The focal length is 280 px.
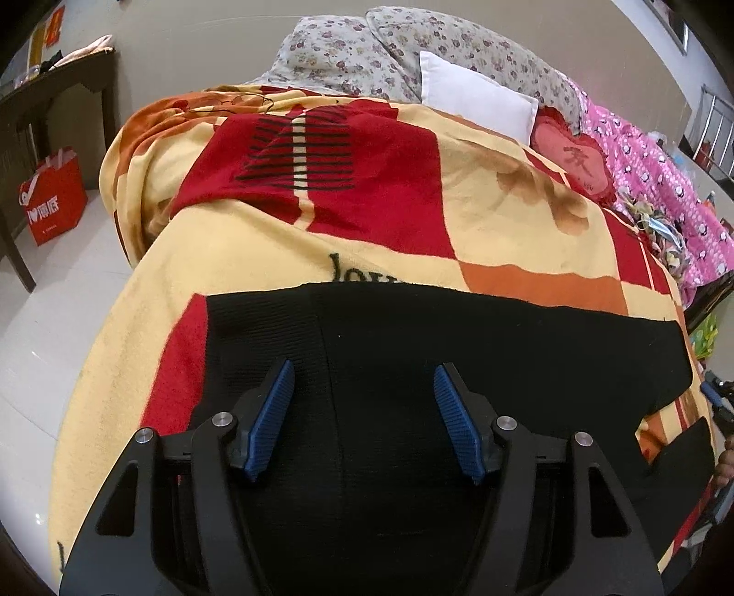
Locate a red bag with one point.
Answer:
(55,196)

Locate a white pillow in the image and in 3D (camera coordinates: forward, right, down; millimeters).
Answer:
(477, 96), at (589, 318, -566)

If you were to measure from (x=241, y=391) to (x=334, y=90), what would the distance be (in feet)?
2.678

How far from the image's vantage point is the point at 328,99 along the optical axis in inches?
16.69

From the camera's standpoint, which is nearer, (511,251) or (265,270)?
(265,270)

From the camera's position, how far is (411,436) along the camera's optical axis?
0.102 m

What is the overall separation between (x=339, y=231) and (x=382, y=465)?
0.508 ft

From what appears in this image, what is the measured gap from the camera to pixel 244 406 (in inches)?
3.19

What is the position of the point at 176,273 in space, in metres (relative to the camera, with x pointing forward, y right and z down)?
(0.145, -0.113, -0.016)

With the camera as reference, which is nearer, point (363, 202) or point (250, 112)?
point (363, 202)

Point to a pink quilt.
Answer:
(664,183)

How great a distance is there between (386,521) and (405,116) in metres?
0.389

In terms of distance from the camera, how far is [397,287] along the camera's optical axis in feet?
0.492

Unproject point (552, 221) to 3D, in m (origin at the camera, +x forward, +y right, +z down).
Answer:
(0.246, 0.203, -0.084)

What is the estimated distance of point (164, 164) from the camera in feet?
0.793

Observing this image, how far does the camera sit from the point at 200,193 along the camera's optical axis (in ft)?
0.621

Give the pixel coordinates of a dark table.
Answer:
(55, 92)

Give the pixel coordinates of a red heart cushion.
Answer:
[573,155]

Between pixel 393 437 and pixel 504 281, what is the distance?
0.159 meters

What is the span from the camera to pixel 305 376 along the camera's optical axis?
114 mm

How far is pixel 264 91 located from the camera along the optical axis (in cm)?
42.9

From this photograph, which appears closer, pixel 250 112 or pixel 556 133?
pixel 250 112
